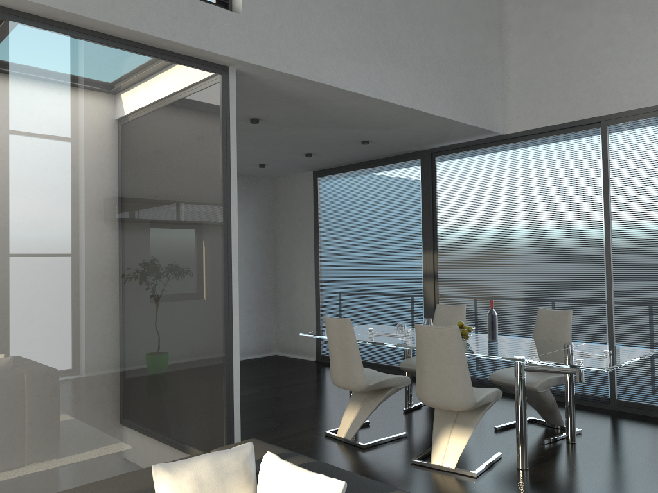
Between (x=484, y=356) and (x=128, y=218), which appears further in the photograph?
(x=484, y=356)

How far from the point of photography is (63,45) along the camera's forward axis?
3.06 meters

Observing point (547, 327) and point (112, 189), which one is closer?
point (112, 189)

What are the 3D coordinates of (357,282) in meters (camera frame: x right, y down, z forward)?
(0.38, 0.48, 7.51)

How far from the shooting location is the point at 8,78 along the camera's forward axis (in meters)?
2.87

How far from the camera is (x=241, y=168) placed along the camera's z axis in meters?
7.79

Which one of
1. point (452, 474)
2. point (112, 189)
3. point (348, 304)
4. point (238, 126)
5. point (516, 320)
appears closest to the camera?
point (112, 189)

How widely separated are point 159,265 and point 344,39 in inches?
88.4

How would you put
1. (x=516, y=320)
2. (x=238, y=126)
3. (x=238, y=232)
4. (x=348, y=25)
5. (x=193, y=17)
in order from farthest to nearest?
1. (x=238, y=232)
2. (x=516, y=320)
3. (x=238, y=126)
4. (x=348, y=25)
5. (x=193, y=17)

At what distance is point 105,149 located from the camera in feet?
10.5

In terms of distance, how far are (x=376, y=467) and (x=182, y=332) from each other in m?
1.59

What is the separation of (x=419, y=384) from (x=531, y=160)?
300 cm

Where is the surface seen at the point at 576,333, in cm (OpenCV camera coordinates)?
(235, 83, 543)

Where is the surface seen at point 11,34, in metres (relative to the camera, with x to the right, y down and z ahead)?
(-1.61, -1.07, 2.88)

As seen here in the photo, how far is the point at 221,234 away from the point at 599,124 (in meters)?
3.75

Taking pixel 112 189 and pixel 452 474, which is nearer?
pixel 112 189

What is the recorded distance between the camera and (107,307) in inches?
125

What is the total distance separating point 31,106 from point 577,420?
4.68 m

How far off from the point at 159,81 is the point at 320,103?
1579 mm

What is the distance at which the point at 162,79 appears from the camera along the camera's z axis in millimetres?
3457

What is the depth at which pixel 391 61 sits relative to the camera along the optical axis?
15.5 feet

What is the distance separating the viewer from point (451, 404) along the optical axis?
147 inches

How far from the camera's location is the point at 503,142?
602cm
